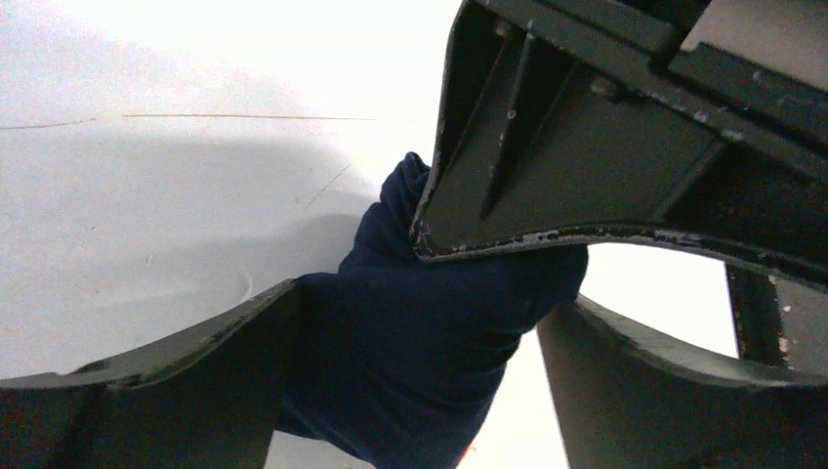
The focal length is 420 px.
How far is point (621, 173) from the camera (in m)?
0.077
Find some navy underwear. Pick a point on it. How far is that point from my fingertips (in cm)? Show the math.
Where the fingertips would meet: at (412, 289), depth ≈ 14.9 cm
Navy underwear: at (410, 392), depth ≈ 12.1 cm
Ahead = object depth - fingertip depth = 12.1 - 14.9 = -2.8 cm
Right of the fingertips ≈ 0.0 cm
Down from the fingertips ≈ 2.6 cm
Distance = √(ahead² + right² + down²) = √((-2.8)² + 0.0² + 2.6²) = 3.8 cm
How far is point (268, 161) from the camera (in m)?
0.157
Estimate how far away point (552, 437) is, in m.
0.179
